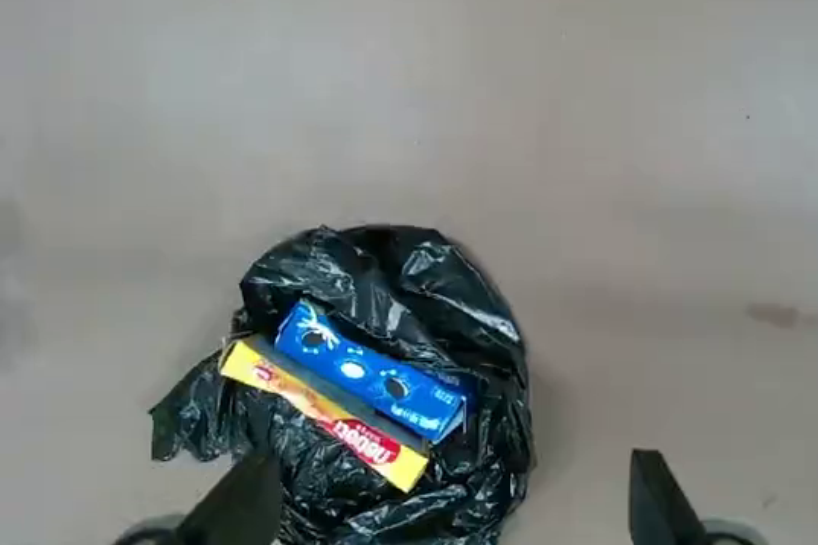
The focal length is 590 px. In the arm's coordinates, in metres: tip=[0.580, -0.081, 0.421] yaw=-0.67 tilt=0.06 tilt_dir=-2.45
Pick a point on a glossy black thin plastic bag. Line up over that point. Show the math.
Glossy black thin plastic bag: at (444, 335)
Spot straight below the gripper: (494, 240)
Gap right in the picture ≈ -0.043 m
Gap up in the picture ≈ -0.076 m
Picture right, in the arm's axes = (cos(yaw), sin(yaw)) = (cos(-0.67), sin(-0.67)) = (0.784, -0.621)
Picture up, in the arm's axes = (-sin(yaw), cos(yaw)) = (0.621, 0.784)
Move = gap right × picture right + gap up × picture up = -0.043 × (0.784, -0.621) + (-0.076) × (0.621, 0.784) = (-0.081, -0.033) m
New position = tip + move = (0.580, -0.081) + (-0.081, -0.033) = (0.499, -0.114) m
Length of the move = √((-0.081)² + (-0.033)²) = 0.087 m
Lined up before moving (within 0.02 m)? 0.087 ≥ 0.02, so no
